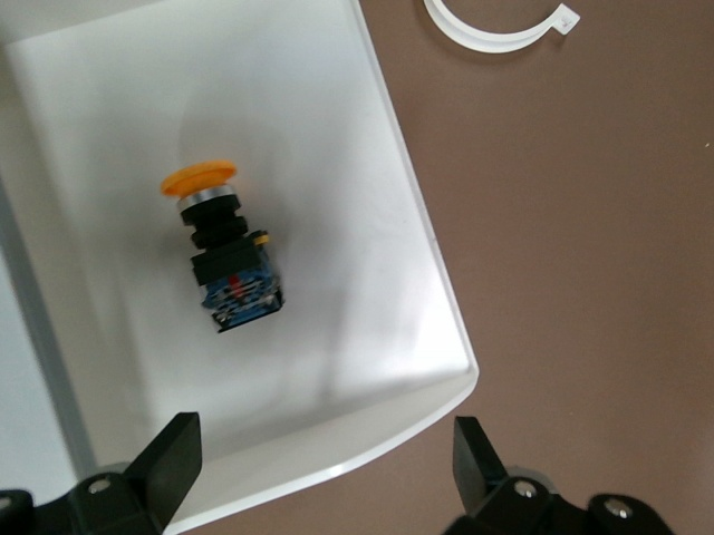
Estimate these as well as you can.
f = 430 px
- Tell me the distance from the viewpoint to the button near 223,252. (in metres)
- 0.209m
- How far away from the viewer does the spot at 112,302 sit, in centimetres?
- 23.3cm
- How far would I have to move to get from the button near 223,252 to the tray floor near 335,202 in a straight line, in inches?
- 2.7in
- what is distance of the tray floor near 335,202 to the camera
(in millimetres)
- 240mm
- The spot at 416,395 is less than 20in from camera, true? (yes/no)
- yes
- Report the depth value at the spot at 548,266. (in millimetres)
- 459mm
